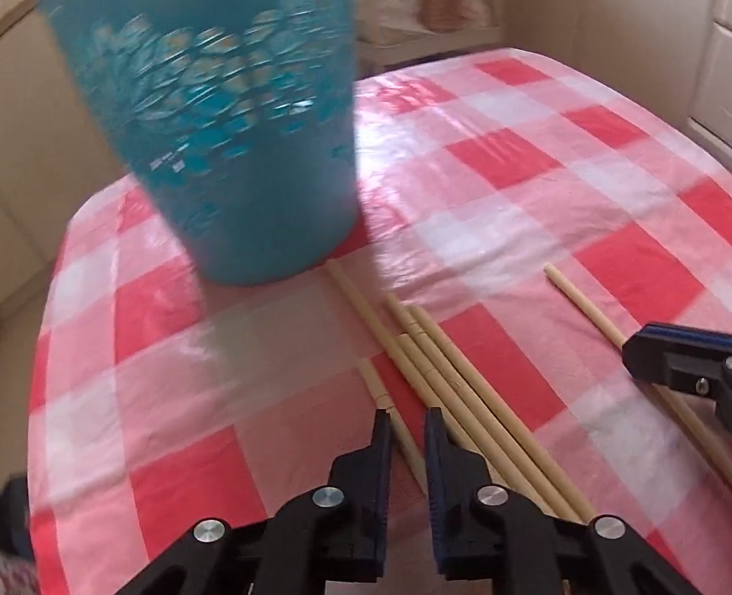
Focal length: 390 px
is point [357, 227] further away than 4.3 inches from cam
Yes

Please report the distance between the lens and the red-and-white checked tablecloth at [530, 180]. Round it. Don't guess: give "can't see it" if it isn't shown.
Close to 8 inches.

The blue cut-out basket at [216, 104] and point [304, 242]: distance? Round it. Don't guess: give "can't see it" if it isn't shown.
It comes to 3 inches.

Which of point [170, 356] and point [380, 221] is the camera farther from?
Point [380, 221].

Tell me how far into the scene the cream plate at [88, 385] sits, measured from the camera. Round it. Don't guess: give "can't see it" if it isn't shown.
can't see it

